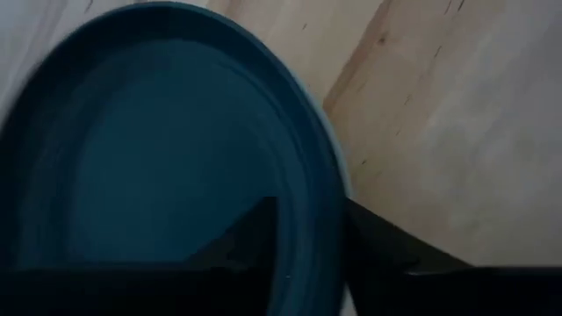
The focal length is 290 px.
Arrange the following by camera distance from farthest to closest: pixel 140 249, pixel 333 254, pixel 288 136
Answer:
pixel 140 249 > pixel 288 136 > pixel 333 254

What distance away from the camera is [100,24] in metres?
0.146

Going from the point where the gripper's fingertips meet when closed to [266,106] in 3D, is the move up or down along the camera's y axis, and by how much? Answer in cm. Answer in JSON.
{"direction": "up", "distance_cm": 4.4}

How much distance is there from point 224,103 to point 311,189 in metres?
0.059

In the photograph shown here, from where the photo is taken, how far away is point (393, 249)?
0.065 meters

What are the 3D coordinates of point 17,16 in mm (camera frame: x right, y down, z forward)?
(-204, -111, 217)

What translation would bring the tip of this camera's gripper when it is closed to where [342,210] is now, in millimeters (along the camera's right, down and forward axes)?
(9, -3, -16)

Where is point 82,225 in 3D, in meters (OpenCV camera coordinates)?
(-0.114, 0.036, 0.160)

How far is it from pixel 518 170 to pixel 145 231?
0.578 ft

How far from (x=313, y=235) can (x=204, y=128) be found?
0.243 ft

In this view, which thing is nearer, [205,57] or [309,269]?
[309,269]

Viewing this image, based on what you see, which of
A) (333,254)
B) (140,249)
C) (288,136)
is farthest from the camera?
(140,249)

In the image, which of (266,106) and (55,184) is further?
(55,184)

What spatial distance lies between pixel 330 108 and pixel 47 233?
0.567 feet

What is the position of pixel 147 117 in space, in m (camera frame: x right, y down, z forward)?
(-0.072, -0.023, 0.151)

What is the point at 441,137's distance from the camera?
125 mm

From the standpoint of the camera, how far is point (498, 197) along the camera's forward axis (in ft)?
0.384

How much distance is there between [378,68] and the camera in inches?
5.31

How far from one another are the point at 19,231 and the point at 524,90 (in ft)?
0.862

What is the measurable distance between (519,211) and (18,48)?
33.0 centimetres

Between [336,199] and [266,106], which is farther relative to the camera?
[266,106]

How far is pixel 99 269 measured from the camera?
0.035 meters

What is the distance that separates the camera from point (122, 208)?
6.07 inches

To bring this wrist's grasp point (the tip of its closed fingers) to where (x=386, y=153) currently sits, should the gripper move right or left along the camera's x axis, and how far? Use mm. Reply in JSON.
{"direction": "right", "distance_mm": 38}

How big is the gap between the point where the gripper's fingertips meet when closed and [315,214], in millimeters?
6

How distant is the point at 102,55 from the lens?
155mm

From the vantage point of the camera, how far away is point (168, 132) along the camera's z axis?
5.81 inches
